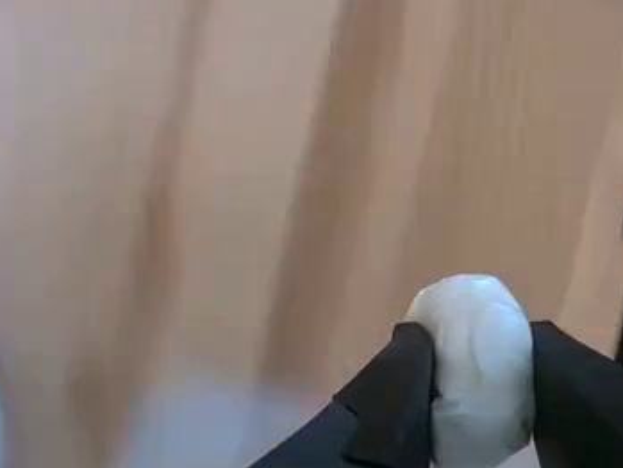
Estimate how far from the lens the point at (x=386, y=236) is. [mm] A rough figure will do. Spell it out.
Two hundred twenty-six millimetres.
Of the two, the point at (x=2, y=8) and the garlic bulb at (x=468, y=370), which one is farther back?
The point at (x=2, y=8).
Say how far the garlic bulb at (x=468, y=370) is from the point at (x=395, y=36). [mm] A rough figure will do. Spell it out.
One hundred sixty-three millimetres.
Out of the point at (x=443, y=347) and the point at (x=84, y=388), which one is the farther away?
The point at (x=84, y=388).
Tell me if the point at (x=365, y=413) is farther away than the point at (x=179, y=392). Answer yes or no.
No.
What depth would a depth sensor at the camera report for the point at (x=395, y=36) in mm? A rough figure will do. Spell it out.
Two hundred nineteen millimetres.
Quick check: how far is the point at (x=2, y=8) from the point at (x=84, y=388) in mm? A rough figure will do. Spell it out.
One hundred thirteen millimetres.
